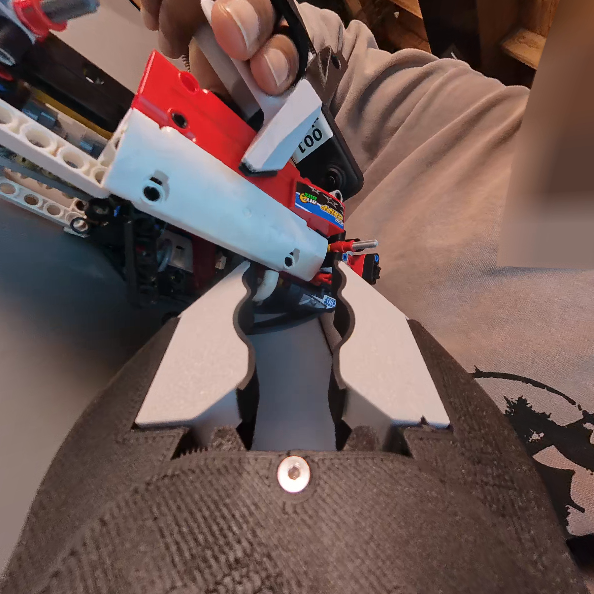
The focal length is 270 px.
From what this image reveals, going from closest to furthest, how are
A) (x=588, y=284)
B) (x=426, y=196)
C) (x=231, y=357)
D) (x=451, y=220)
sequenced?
(x=231, y=357) < (x=588, y=284) < (x=451, y=220) < (x=426, y=196)

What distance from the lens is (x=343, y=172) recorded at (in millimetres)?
226

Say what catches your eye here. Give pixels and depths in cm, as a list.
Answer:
- model (217,189): 9.7 cm

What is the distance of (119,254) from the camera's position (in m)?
0.143

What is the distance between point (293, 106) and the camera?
11.3cm

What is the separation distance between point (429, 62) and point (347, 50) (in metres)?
0.102

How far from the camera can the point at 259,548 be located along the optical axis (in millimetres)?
43

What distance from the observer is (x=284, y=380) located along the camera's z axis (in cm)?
22.3

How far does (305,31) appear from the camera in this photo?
0.119 meters

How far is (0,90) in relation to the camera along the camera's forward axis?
77 mm

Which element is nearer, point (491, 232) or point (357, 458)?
point (357, 458)

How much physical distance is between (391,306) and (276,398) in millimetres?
136

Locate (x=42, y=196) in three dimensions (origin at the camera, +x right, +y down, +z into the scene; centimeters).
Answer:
(-10.5, -4.2, 11.1)

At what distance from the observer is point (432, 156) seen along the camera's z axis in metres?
0.304

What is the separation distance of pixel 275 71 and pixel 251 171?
0.131 feet

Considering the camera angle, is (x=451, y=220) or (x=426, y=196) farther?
(x=426, y=196)

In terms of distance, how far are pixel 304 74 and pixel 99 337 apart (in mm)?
160

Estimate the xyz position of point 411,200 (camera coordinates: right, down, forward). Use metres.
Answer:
(0.134, -0.113, 0.312)
